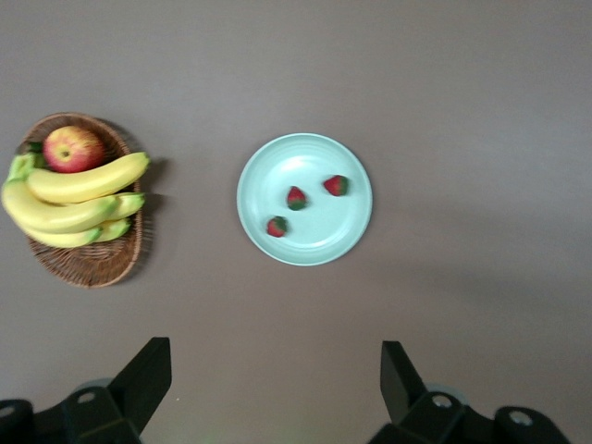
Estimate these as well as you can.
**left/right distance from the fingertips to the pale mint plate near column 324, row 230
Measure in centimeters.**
right: 4.9

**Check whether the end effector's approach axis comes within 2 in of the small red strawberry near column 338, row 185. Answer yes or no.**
No.

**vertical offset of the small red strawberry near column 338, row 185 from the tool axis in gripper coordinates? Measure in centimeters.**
up: 8.9

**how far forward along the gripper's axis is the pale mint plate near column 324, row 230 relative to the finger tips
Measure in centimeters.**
39.6

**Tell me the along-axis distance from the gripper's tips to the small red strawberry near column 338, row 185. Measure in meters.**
0.369

